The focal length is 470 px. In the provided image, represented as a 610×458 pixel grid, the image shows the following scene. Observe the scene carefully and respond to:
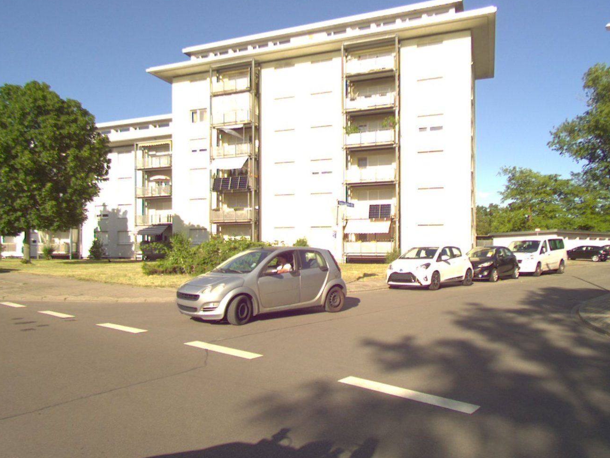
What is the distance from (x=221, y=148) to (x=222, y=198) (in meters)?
4.38

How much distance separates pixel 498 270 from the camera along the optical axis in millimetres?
19302

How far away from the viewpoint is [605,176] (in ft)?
192

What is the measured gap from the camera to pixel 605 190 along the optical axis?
58.5 meters

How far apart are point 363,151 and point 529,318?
2987cm

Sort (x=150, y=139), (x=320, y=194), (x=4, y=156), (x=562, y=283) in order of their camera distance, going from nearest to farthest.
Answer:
(x=562, y=283), (x=4, y=156), (x=320, y=194), (x=150, y=139)

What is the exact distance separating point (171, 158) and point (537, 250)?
34.0 m

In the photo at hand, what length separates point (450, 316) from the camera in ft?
31.0

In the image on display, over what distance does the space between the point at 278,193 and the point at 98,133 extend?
15.2 metres

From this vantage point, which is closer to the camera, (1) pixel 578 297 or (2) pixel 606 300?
(2) pixel 606 300

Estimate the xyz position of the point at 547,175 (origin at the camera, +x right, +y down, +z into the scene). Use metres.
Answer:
(32.50, -6.91, 62.78)

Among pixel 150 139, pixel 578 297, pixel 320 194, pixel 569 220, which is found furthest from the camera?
pixel 569 220

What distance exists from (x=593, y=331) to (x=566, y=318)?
152cm

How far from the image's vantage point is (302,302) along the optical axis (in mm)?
9730

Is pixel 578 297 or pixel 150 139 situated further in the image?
pixel 150 139

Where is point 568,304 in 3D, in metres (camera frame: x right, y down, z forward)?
(6.67, 1.87, 11.84)

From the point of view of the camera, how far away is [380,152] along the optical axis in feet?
124

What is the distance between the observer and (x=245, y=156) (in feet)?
131

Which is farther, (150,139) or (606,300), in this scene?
(150,139)

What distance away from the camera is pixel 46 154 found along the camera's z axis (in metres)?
28.5

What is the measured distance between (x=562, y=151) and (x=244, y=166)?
1752 inches

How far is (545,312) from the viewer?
34.2 feet

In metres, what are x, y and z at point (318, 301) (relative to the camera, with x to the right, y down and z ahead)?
(0.28, 1.50, 9.98)
